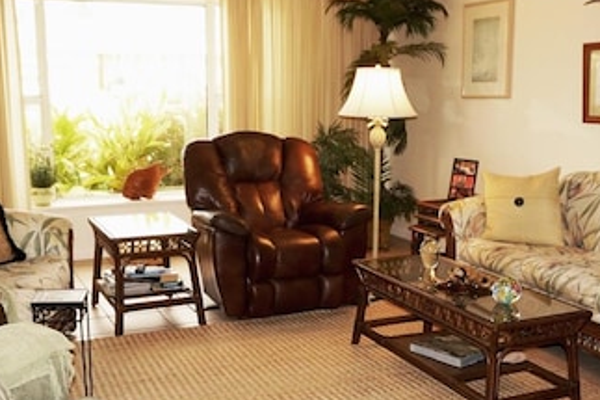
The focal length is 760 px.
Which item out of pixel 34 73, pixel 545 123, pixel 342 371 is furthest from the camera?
pixel 34 73

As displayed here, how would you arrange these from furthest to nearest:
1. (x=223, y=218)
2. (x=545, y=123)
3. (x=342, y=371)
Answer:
(x=545, y=123)
(x=223, y=218)
(x=342, y=371)

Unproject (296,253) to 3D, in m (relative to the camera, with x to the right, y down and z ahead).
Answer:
(-0.02, 0.33, 4.61)

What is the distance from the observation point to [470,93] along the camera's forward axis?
6114 mm

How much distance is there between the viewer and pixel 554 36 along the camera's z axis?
5252 mm

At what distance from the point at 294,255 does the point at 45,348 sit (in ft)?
8.19

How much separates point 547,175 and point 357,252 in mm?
1262

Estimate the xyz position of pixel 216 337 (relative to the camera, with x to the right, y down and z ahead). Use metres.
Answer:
(-0.48, 0.79, 4.32)

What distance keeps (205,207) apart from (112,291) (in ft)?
2.74

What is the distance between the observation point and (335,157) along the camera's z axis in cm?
648

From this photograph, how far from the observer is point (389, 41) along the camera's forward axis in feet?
22.1

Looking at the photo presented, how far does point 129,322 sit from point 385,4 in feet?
11.4

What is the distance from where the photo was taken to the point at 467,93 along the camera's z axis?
6161 mm

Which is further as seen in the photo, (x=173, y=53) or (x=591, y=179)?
(x=173, y=53)

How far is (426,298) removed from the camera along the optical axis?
11.4ft

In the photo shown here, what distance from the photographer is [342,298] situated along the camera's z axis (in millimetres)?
4864

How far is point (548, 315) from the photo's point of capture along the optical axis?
3106mm

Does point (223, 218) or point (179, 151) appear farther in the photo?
point (179, 151)

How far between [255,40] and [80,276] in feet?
8.15

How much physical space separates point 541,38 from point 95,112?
12.3ft

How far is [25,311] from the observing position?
124 inches

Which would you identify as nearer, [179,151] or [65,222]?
[65,222]

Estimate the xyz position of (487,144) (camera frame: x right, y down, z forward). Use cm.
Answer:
(147, -43, 596)
